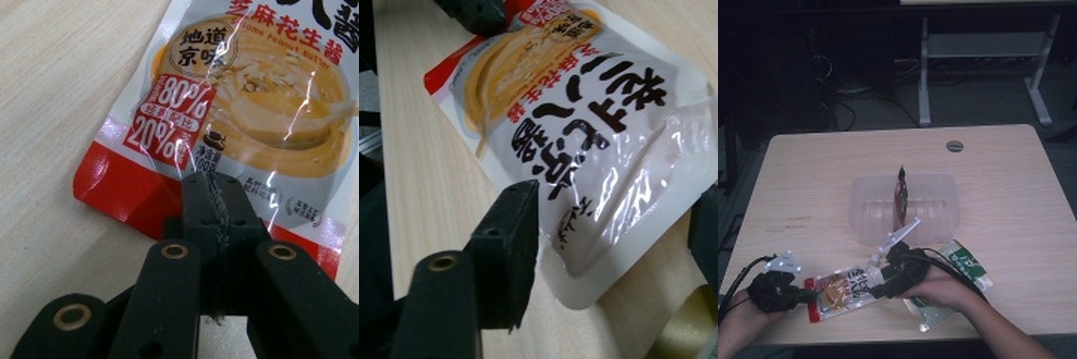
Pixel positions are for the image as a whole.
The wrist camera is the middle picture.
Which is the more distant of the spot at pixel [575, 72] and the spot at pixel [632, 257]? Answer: The spot at pixel [575, 72]
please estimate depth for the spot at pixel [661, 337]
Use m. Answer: ~0.084 m
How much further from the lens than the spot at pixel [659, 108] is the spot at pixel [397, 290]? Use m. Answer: ~0.037 m
